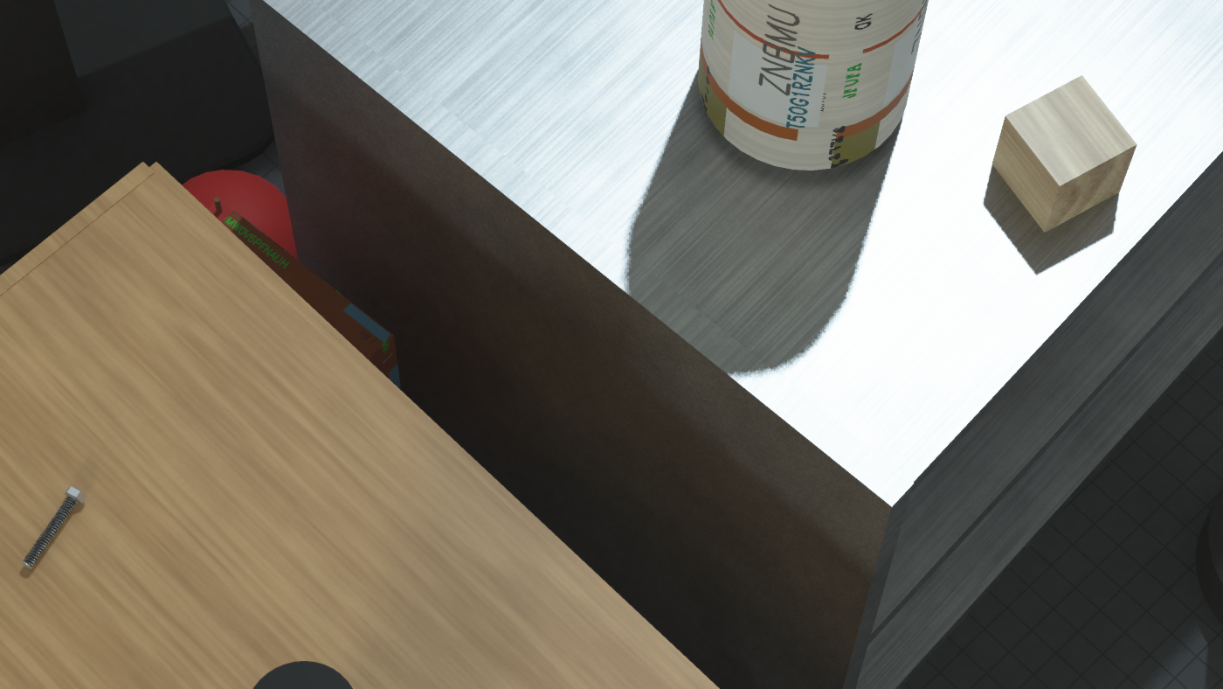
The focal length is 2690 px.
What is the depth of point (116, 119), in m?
1.26
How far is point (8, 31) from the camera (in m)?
1.18
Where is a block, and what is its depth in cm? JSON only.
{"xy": [1063, 153], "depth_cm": 89.1}
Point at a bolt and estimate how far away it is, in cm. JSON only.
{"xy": [54, 525], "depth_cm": 87.7}
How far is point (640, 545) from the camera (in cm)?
107.5
